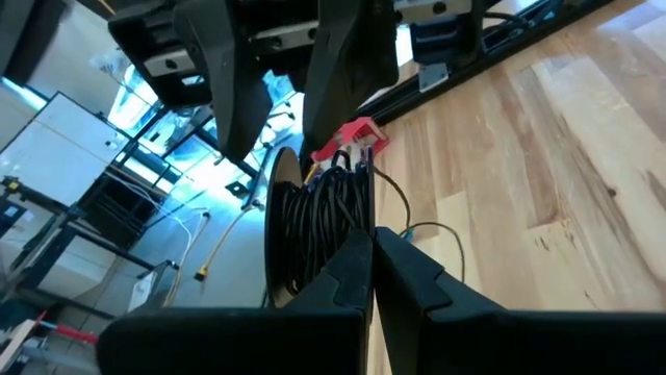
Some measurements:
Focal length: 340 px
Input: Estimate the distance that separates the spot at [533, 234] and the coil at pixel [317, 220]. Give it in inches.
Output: 11.3 inches
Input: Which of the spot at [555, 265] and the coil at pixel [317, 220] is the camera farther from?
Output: the spot at [555, 265]
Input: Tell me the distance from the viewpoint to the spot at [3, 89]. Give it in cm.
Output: 344.0 centimetres
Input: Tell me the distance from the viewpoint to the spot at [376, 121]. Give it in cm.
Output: 62.8 centimetres
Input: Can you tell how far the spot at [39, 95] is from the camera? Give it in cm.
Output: 362.5 centimetres
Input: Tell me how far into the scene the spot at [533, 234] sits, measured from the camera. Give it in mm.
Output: 326 millimetres
